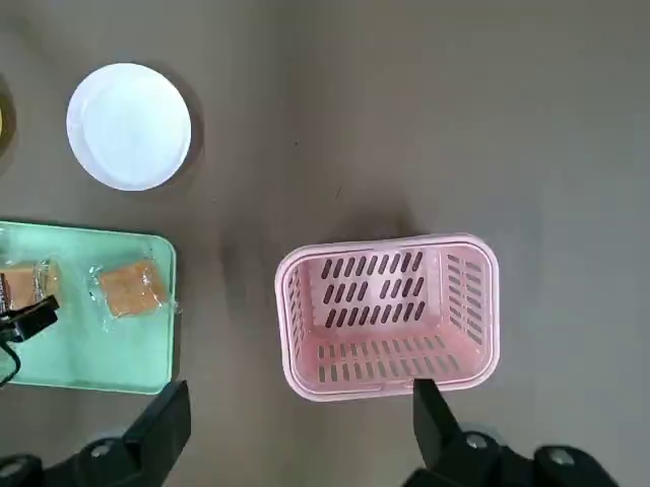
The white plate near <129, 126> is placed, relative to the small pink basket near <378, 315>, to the left in this shot.
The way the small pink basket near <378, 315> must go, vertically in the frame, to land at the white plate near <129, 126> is up.
